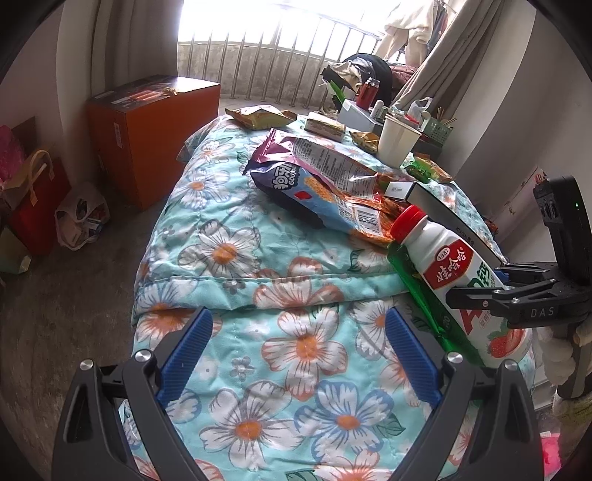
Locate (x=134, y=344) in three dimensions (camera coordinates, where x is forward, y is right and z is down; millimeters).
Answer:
(132, -125, 73)

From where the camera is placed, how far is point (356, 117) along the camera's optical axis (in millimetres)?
1008

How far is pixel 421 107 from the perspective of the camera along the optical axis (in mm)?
981

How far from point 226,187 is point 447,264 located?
224mm

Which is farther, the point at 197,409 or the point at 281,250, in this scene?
the point at 281,250

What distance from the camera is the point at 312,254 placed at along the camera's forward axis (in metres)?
0.208

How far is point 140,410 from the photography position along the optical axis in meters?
0.041

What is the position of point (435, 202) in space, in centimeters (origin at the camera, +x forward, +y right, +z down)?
(20.2, 14.5, -4.9)

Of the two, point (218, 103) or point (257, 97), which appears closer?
point (218, 103)

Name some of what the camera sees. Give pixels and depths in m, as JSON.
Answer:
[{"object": "floral quilt", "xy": [259, 296], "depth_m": 0.177}, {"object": "large crumpled chip bag", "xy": [318, 185], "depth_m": 0.237}, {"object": "orange cabinet", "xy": [155, 133], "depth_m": 0.610}, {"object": "green wrapper", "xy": [422, 296], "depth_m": 0.195}]

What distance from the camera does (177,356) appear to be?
0.073 meters

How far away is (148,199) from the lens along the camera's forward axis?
0.769 m

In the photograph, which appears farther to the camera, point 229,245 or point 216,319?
point 229,245

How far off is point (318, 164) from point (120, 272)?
743 mm

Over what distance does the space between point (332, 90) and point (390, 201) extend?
4.632 ft

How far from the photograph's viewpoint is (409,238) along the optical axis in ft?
0.592

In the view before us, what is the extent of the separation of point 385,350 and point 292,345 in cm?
8.3

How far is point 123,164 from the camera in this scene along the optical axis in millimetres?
629
